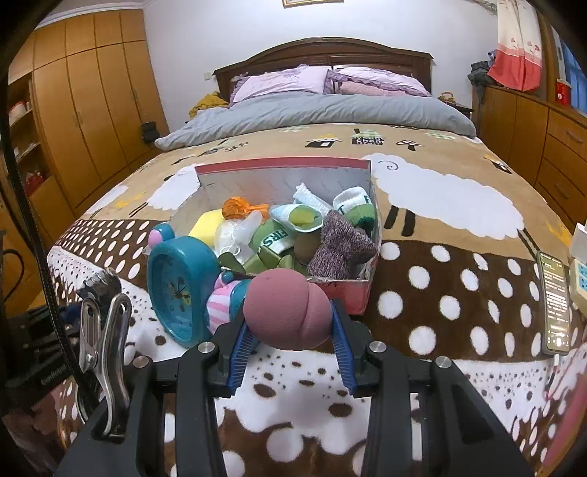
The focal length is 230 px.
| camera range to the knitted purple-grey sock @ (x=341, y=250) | 19 cm |
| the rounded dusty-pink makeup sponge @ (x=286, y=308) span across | 4 cm |
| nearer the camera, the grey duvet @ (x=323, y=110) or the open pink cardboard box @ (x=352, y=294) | the open pink cardboard box |
